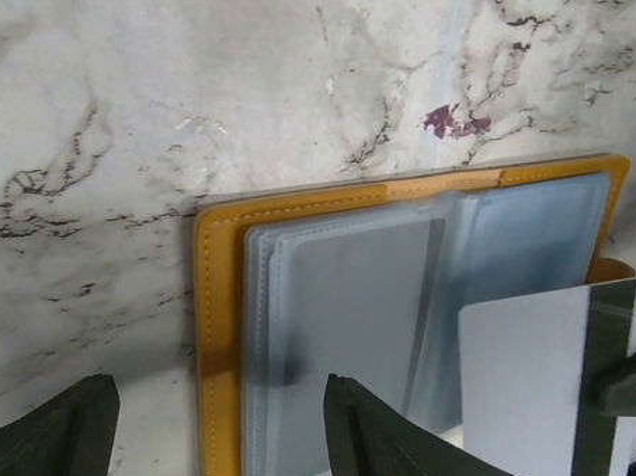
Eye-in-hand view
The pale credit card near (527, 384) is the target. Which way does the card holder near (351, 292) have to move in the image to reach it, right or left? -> right
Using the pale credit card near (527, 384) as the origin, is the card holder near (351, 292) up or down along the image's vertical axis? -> up
